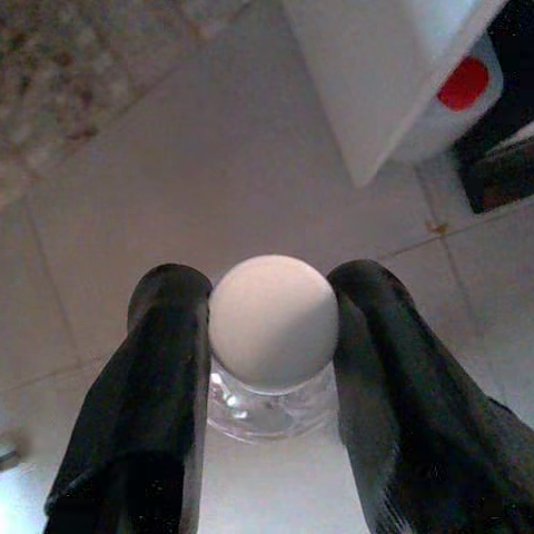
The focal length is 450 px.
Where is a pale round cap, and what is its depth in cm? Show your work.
Location: (273, 305)
Edge pixels: (273, 255), (273, 392)
Apparent size = 392 - 255 = 137 px
Real size: about 2.6 cm
Distance from the camera = focal length * real size / apparent size = 450 * 2.6 / 137 = 8.5 cm
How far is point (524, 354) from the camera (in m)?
0.598
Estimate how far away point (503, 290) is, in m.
0.603
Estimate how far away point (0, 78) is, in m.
0.738
